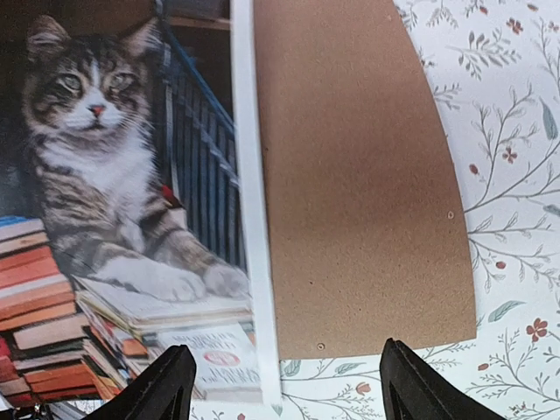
> Estimate how far from the lens the point at (311, 77) is. Report lengths in cm. Use a full sentence.
The distance from the camera to the point at (311, 77) comes out to 22.6cm.
> From where this photo was taken, how far away is the point at (493, 91)? Report lengths in cm. Use a full sentence.
Relative to the camera, the point at (493, 91) sits at a depth of 17.8cm.
> Compared with the point at (398, 119), is the point at (222, 203) closer to the camera?
no
> Figure out whether the point at (480, 342) or the point at (281, 109) is nearer the camera. Use a full sentence.
Comparing the point at (281, 109) and the point at (480, 342), the smaller distance from the camera belongs to the point at (480, 342).
> How far away does the point at (297, 373) sit from the point where this was shot? Report lengths in cm. Use a full sentence.
The point at (297, 373) has a depth from the camera of 21.3cm.
